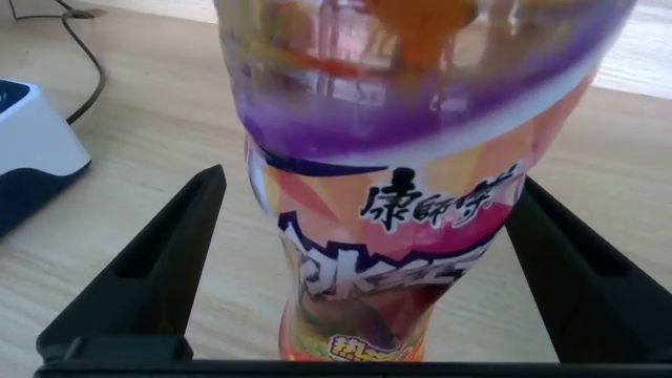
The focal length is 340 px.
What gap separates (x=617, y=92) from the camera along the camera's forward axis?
366mm

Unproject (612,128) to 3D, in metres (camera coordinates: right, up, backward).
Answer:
(0.255, 0.057, -0.316)

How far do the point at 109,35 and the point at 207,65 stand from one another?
176mm

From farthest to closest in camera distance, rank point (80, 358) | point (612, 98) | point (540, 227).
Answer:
point (612, 98) > point (540, 227) > point (80, 358)

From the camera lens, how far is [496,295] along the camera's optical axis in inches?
7.91

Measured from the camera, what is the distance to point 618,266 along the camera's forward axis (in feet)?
0.259

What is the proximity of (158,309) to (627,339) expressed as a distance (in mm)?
95

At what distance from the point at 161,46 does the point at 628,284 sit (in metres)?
0.511

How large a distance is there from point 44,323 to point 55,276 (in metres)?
0.030

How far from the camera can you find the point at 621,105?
346 mm

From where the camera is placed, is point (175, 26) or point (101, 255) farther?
point (175, 26)

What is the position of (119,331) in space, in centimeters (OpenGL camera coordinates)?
(-4.0, -2.6, -6.4)

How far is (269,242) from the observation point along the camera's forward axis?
0.735 feet

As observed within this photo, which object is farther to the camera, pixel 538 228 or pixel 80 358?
pixel 538 228

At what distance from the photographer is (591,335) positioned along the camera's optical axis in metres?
0.075

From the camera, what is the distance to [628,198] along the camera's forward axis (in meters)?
0.254

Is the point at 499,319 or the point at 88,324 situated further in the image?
the point at 499,319

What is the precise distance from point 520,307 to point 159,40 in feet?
1.652

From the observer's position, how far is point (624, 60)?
0.361 meters

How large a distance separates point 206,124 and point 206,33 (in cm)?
23.4

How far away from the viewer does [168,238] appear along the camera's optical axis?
0.289ft

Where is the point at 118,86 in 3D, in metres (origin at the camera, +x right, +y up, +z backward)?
(-0.232, 0.110, -0.365)

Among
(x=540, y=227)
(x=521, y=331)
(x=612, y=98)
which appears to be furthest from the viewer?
(x=612, y=98)
